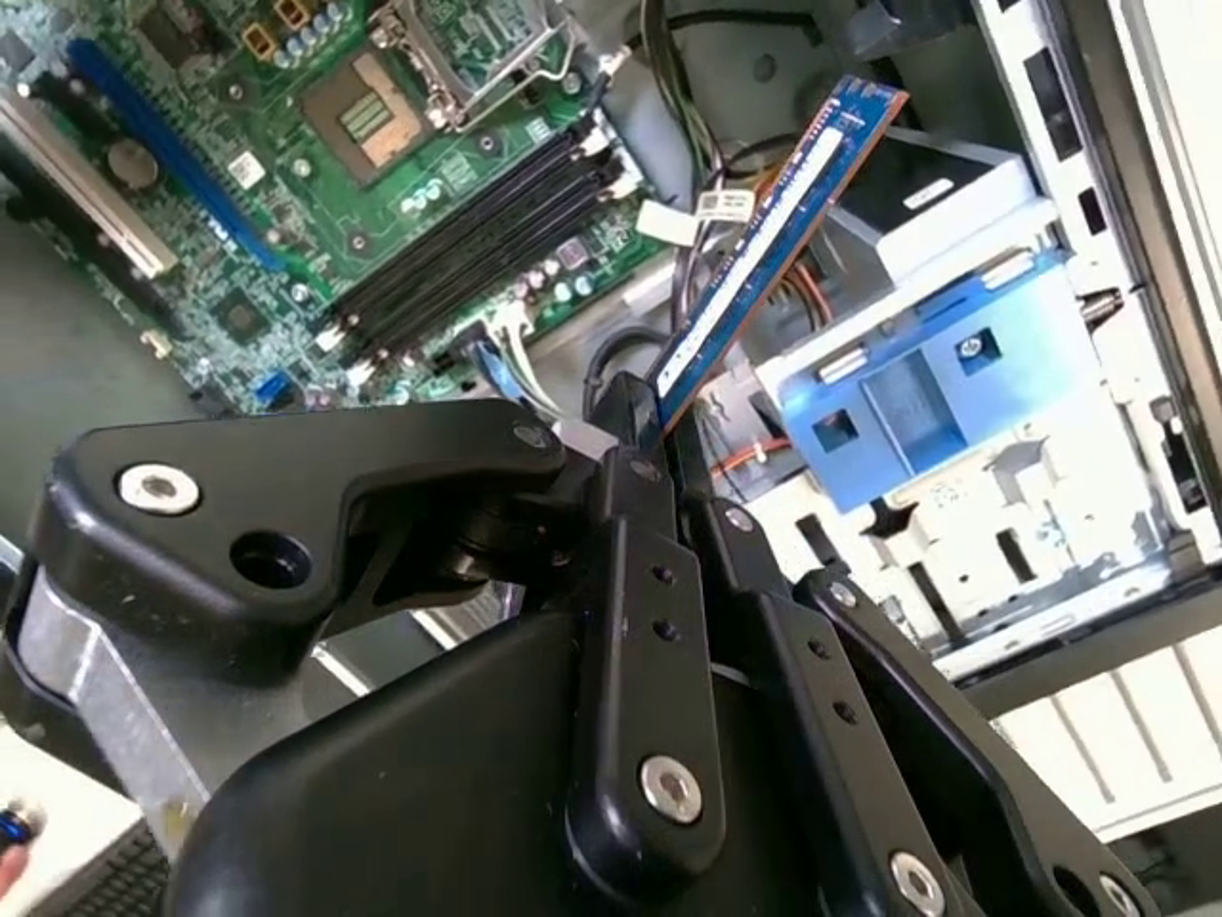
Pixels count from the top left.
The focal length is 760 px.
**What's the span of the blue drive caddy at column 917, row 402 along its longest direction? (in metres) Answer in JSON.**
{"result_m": 0.082}

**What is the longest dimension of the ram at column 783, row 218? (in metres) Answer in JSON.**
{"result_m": 0.069}

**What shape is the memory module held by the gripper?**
It is a long, thin rectangle.

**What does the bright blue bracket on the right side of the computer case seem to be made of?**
Plastic

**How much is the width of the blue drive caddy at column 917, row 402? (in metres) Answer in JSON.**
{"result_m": 0.043}

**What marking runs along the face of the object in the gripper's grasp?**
A long white label strip

